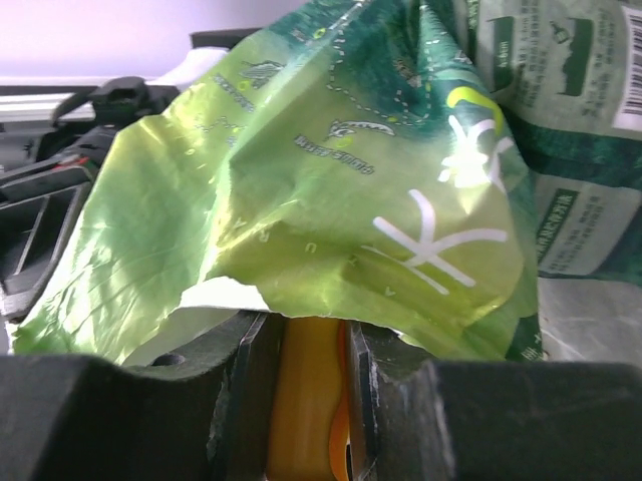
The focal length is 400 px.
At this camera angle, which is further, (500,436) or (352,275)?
(352,275)

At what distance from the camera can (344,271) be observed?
0.359 ft

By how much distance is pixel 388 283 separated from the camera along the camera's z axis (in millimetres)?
108

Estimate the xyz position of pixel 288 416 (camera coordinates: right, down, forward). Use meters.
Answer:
(-0.011, 0.050, 0.110)

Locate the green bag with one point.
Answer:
(351,180)

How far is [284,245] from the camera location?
0.111 metres

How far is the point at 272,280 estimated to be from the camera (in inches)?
4.34

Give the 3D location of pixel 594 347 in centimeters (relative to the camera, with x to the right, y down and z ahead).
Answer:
(13.0, 5.3, 19.1)

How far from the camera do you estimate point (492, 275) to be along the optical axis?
0.108 meters

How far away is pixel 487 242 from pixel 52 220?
0.211m

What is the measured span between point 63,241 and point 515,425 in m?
0.217

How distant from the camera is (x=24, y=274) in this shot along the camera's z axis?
6.97 inches

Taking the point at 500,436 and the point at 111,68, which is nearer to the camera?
the point at 500,436

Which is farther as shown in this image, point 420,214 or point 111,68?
point 111,68

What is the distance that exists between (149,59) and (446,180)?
64.4 centimetres

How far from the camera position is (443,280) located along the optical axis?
108mm

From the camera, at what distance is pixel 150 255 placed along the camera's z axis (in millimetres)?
142

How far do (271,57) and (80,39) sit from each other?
1.967ft
